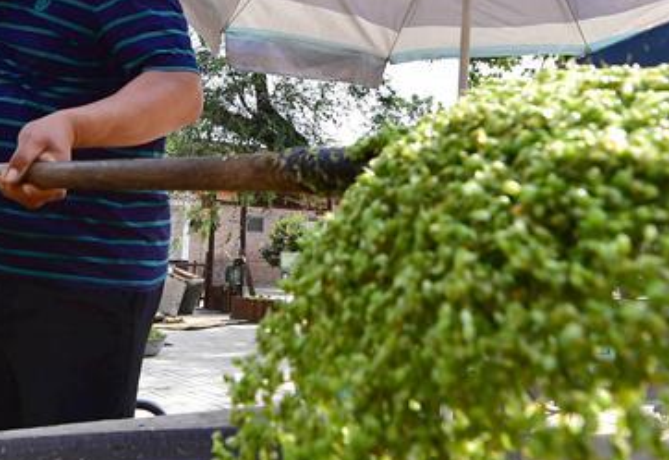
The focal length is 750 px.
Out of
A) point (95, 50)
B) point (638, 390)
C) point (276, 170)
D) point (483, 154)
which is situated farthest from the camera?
point (95, 50)

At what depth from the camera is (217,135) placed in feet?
34.1

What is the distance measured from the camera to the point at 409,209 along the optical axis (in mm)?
847

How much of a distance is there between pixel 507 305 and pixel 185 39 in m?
1.25

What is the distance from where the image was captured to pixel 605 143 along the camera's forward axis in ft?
2.48

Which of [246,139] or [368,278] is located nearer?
[368,278]

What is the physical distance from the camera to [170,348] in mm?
10977

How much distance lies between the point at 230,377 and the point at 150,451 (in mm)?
450

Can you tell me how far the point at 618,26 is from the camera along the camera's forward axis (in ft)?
15.0

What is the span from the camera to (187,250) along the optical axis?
1053 inches

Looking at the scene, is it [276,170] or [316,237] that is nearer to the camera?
[316,237]

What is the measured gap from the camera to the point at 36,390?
172 cm

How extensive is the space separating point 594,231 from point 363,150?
1.47 feet

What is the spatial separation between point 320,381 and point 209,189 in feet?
1.77

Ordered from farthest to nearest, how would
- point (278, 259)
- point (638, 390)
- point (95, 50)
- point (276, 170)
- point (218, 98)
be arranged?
point (278, 259)
point (218, 98)
point (95, 50)
point (276, 170)
point (638, 390)

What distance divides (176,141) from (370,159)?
9.41 m

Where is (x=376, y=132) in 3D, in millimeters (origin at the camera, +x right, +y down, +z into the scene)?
(60, -143, 1064)

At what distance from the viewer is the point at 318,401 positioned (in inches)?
33.3

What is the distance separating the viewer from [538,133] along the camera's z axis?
83 centimetres

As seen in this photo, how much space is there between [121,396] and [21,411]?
0.24m

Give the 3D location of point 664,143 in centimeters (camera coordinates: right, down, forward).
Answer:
(33, -9, 74)

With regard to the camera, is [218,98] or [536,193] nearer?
[536,193]

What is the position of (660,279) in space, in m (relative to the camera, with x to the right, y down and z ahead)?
(0.29, 0.04, 0.66)
